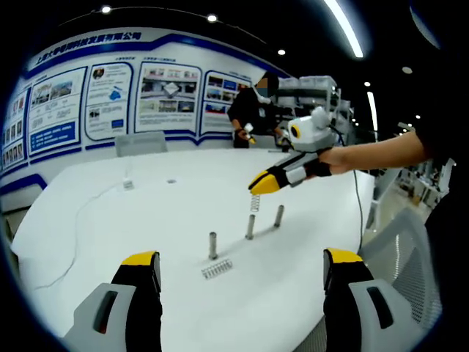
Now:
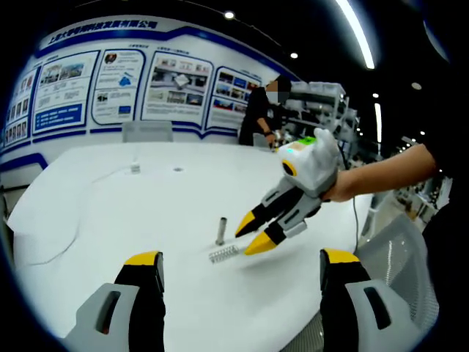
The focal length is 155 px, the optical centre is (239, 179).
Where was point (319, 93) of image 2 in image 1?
[310, 87]
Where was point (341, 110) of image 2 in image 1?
[334, 102]
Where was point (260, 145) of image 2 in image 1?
[256, 146]
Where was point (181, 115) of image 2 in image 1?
[174, 123]
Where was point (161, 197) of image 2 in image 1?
[154, 212]
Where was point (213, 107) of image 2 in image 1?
[206, 112]
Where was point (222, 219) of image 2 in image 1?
[212, 234]
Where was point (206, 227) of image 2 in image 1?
[199, 241]
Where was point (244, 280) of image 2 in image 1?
[239, 294]
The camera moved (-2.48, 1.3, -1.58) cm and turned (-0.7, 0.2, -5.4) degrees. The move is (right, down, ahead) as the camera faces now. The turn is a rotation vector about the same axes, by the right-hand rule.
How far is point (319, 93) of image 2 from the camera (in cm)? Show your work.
Same point in image 1: (310, 87)
Lens distortion: too large to triangulate
Depth by eye ≈ 205.3 cm
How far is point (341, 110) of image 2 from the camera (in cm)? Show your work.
Same point in image 1: (334, 102)
Lens distortion: too large to triangulate
Depth by eye ≈ 231.1 cm
